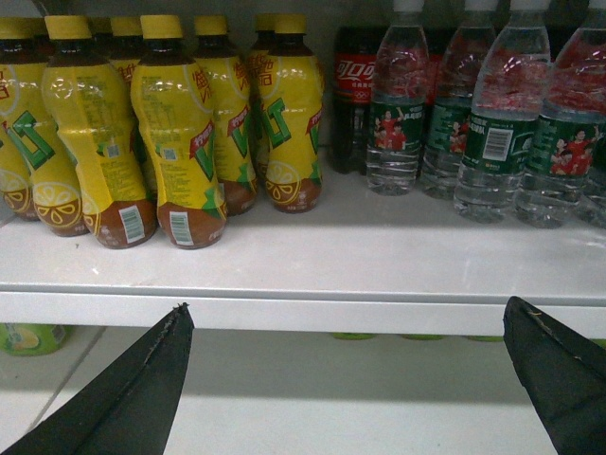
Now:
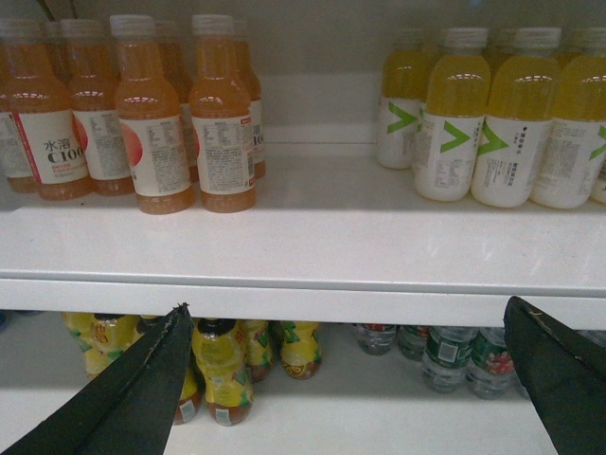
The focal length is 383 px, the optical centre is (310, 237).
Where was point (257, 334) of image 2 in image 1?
[231, 125]
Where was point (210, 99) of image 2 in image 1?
out of view
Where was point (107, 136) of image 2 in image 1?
out of view
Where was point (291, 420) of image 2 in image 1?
[279, 246]
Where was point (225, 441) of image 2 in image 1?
[185, 263]
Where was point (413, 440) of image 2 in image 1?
[450, 263]
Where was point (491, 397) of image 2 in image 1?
[552, 226]
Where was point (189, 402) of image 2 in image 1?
[135, 209]
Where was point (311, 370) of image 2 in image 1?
[306, 196]
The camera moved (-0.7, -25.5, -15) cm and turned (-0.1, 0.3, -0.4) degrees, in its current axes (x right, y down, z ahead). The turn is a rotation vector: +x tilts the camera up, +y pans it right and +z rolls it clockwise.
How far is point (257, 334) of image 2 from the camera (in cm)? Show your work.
In image 1: (231, 125)
Lens distortion: small
Corrected for the turn = (231, 125) rotated by (0.1, -0.3, 0.4) degrees = (230, 124)
Shift in y = 124 − 334 = -210 px
Pixels from centre = 124 − 237 = -113 px
Depth = (focal length × move down − pixels from centre × move ahead) / shift = (383 × (-25.5) − (-113) × (-15)) / (-210) = (-9766.5 − 1695) / (-210) = -11461.5 / (-210) = 54.6 cm
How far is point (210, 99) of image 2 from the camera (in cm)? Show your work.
In image 1: out of view, so can't triangulate
Depth by eye ≈ 38.1 cm
